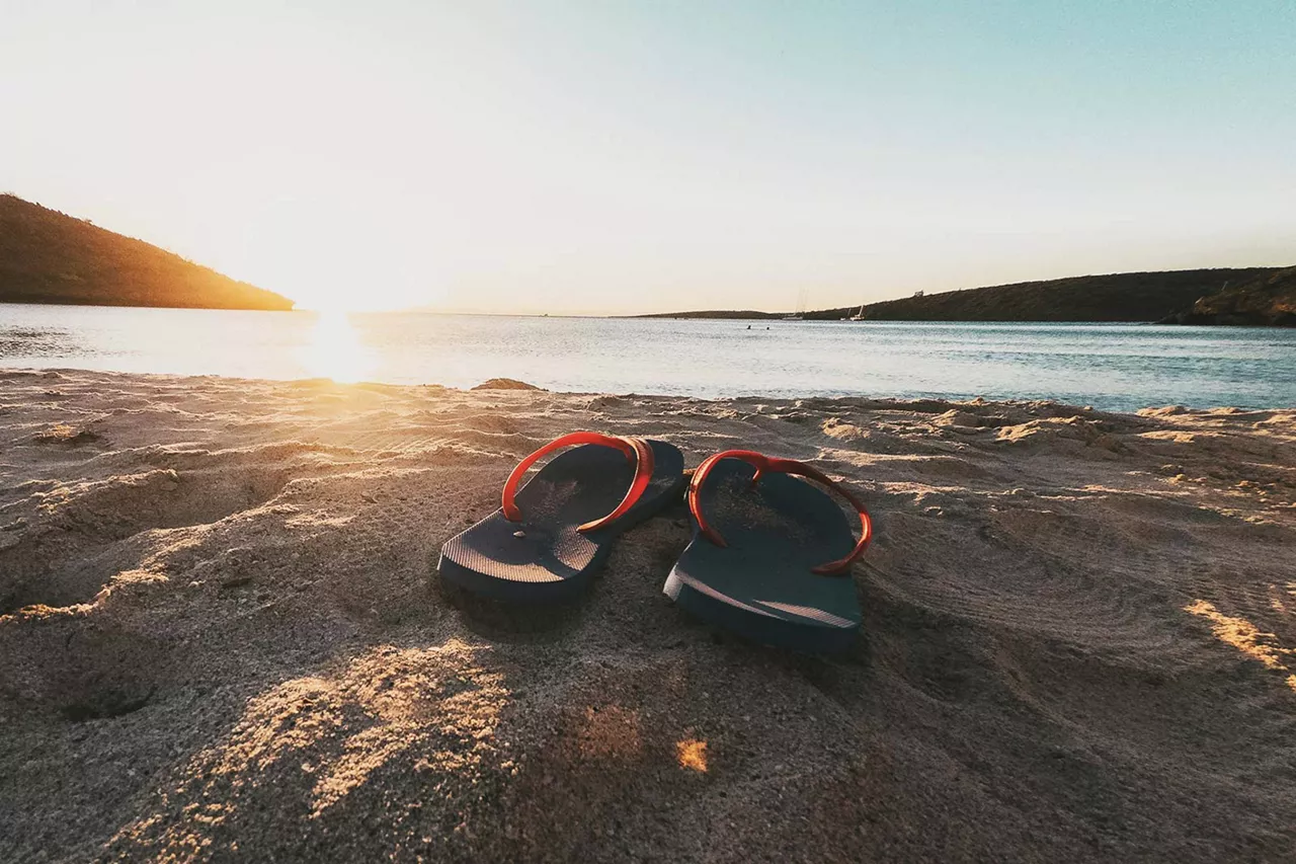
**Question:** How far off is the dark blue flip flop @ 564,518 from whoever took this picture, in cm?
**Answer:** 42.9 cm

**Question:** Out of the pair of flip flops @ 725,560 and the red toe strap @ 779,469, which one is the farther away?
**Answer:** the red toe strap

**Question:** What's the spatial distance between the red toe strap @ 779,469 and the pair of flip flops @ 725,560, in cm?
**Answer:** 8.8 cm

